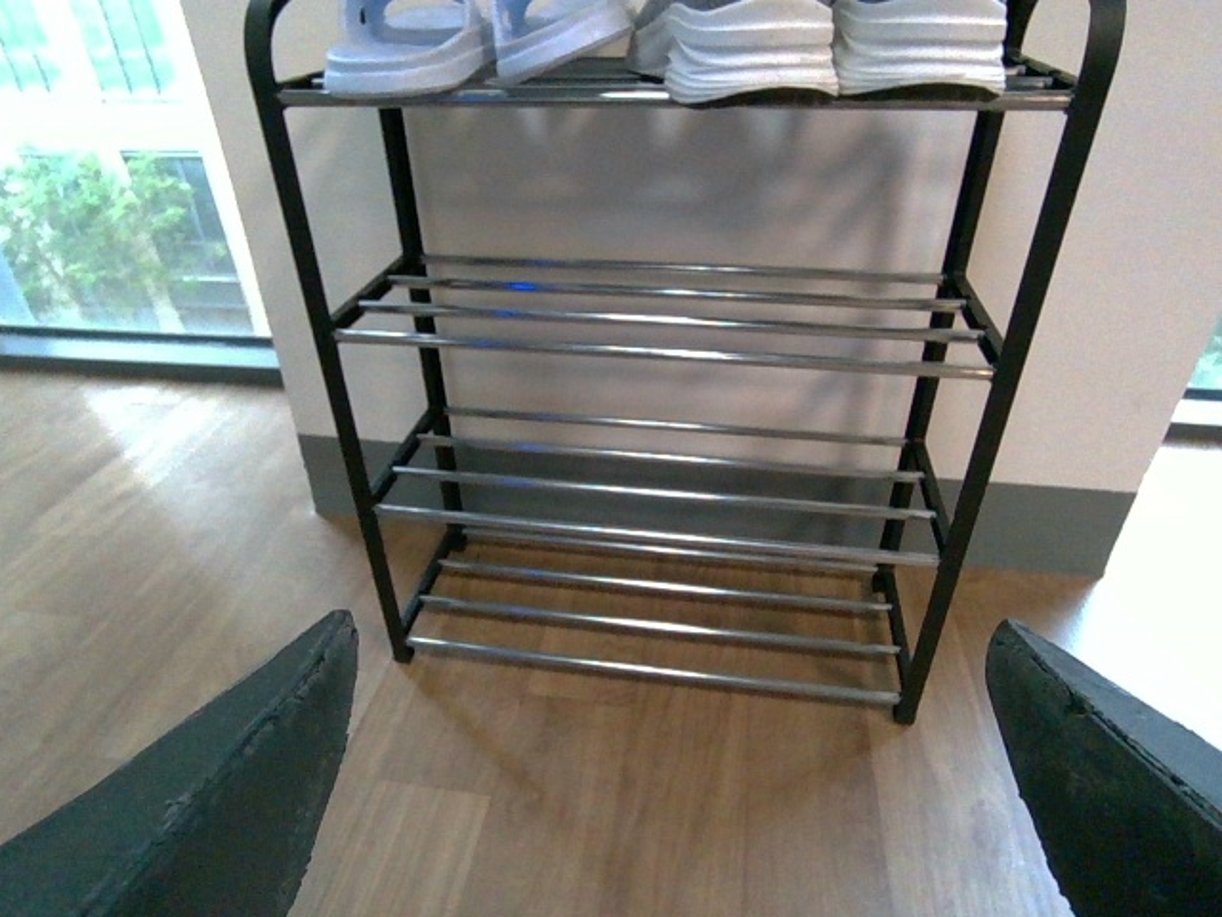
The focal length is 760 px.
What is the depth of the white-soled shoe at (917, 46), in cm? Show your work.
True span ≈ 8.5 cm
Opposite edges: (835, 46), (1001, 46)
Span in the image = 1001 - 835 = 166 px
Depth = focal length × true span / span in the image = 760 × 8.5 / 166 = 38.9 cm
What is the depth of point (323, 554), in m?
0.970
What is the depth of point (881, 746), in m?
0.708
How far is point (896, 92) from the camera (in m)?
0.427
